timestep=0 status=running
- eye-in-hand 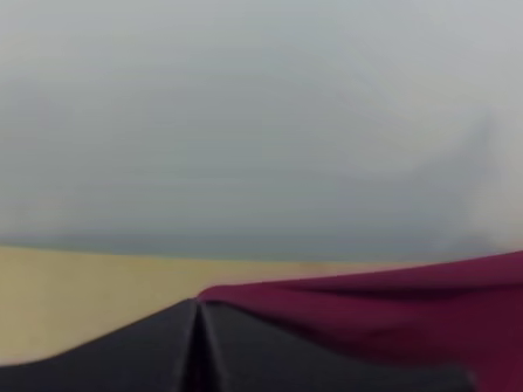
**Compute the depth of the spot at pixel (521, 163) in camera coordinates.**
About 0.682 metres

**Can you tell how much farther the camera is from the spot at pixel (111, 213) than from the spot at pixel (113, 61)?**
About 0.112 metres

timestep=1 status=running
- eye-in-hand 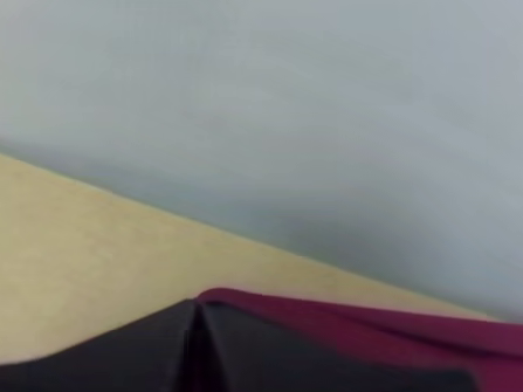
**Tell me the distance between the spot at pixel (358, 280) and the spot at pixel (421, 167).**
About 0.080 metres

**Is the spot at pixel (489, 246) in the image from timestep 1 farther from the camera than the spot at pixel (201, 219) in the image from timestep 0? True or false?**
False

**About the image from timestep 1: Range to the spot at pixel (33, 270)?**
About 0.174 metres

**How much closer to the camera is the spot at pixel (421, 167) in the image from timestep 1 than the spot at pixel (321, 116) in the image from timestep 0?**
0.270 metres

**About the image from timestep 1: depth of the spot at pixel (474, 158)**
About 0.209 metres

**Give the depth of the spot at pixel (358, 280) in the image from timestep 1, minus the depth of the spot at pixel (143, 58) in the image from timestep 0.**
-0.130 metres

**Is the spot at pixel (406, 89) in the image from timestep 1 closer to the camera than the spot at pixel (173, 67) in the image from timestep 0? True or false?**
True

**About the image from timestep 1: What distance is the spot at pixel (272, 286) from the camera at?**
About 0.222 metres

